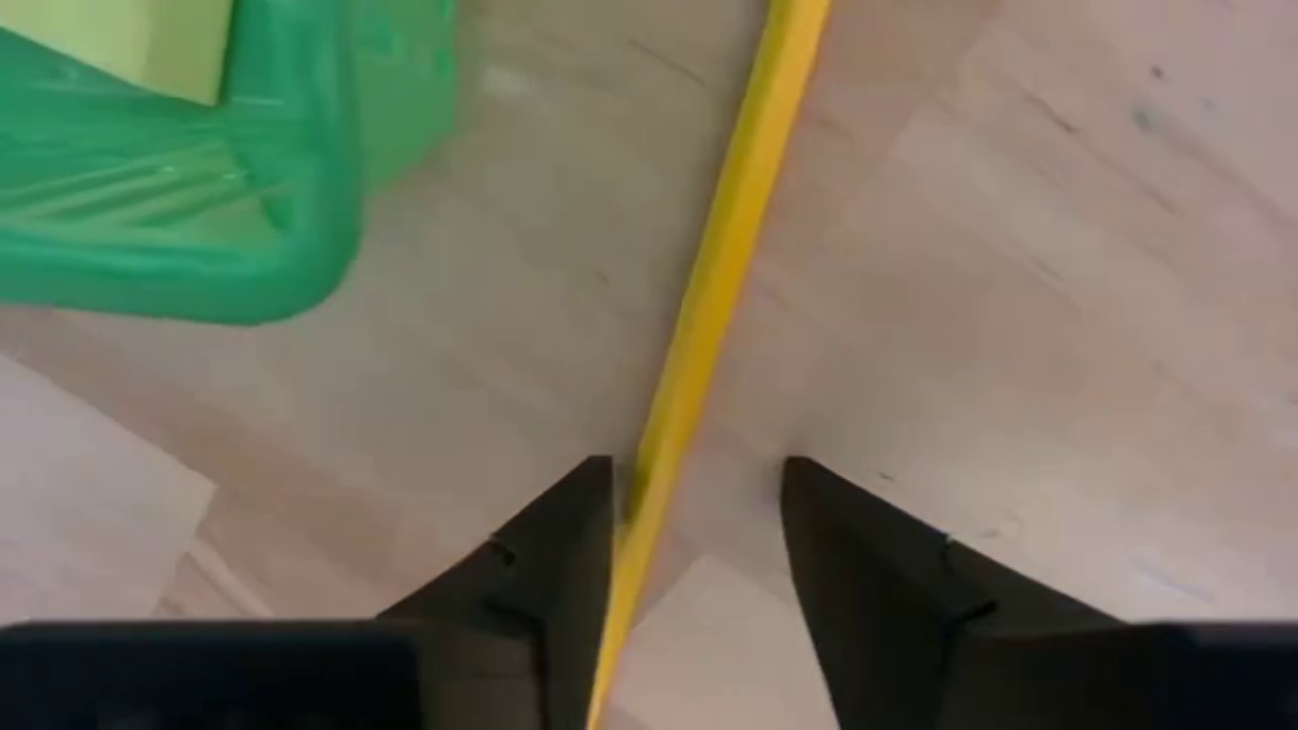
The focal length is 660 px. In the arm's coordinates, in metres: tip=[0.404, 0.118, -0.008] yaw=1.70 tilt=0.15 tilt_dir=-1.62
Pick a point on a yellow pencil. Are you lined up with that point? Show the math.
Yellow pencil: at (720, 266)
Going straight down, the gripper lands at: (704, 480)
Gap right in the picture ≈ 0.002 m
Gap up in the picture ≈ 0.036 m
Picture right, in the arm's axes = (cos(yaw), sin(yaw)) = (cos(1.70), sin(1.70)) = (-0.129, 0.992)
Picture up, in the arm's axes = (-sin(yaw), cos(yaw)) = (-0.992, -0.129)
Move = gap right * picture right + gap up * picture up = 0.002 * (-0.129, 0.992) + 0.036 * (-0.992, -0.129) = (-0.036, -0.003) m
Target = tip + move = (0.404, 0.118) + (-0.036, -0.003) = (0.368, 0.115) m
Length of the move = sqrt((-0.036)^2 + (-0.003)^2) = 0.036 m
Lined up (within 0.02 m)? 0.036 >= 0.02, so no
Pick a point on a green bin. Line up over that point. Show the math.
Green bin: at (185, 185)
Going straight down, the gripper lands at: (704, 480)
Gap right in the picture ≈ -0.082 m
Gap up in the picture ≈ 0.048 m
Picture right, in the arm's axes = (cos(yaw), sin(yaw)) = (cos(1.70), sin(1.70)) = (-0.129, 0.992)
Picture up, in the arm's axes = (-sin(yaw), cos(yaw)) = (-0.992, -0.129)
Move = gap right * picture right + gap up * picture up = -0.082 * (-0.129, 0.992) + 0.048 * (-0.992, -0.129) = (-0.037, -0.088) m
Target = tip + move = (0.404, 0.118) + (-0.037, -0.088) = (0.367, 0.030) m
Length of the move = sqrt((-0.037)^2 + (-0.088)^2) = 0.095 m
Already lined up (within 0.02 m)? 0.095 >= 0.02, so no
